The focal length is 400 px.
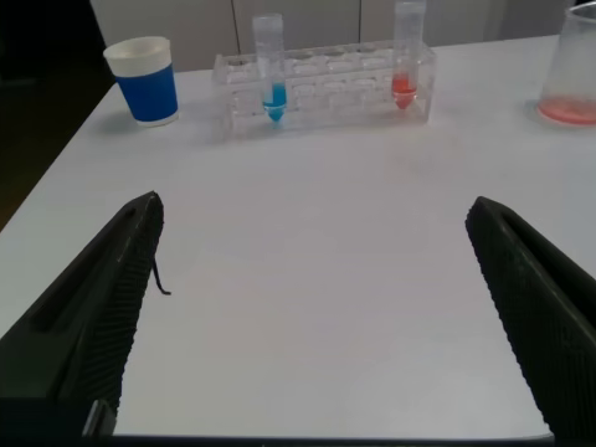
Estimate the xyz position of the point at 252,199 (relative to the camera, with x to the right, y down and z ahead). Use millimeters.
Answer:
(-43, -23, 374)

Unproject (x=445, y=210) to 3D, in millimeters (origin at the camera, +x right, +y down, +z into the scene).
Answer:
(125, -11, 348)

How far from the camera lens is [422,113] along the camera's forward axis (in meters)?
0.463

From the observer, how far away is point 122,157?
44.7 centimetres

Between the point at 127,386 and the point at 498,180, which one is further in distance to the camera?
the point at 498,180

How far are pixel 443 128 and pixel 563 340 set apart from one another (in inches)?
16.12

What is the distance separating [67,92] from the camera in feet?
8.558

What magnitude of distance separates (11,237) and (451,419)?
380 millimetres

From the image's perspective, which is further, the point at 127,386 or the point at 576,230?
the point at 576,230

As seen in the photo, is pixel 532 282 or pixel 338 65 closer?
pixel 532 282

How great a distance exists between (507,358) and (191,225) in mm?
254

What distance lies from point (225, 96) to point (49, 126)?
2.327m

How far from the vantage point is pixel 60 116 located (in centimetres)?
235.3

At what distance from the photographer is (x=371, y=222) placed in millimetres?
340

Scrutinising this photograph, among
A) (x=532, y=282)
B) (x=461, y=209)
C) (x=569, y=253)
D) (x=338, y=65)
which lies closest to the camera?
(x=532, y=282)

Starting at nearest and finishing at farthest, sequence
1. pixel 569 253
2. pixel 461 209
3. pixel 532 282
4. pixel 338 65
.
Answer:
pixel 532 282 → pixel 569 253 → pixel 461 209 → pixel 338 65

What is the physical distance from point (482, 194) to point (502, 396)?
0.189 m

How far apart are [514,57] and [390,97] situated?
266 millimetres

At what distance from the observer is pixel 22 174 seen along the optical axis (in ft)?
6.160

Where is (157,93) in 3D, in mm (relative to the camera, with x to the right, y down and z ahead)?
(-169, -155, 471)

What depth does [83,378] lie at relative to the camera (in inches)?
2.71

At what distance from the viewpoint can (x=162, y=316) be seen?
0.911ft

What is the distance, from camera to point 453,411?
220 millimetres
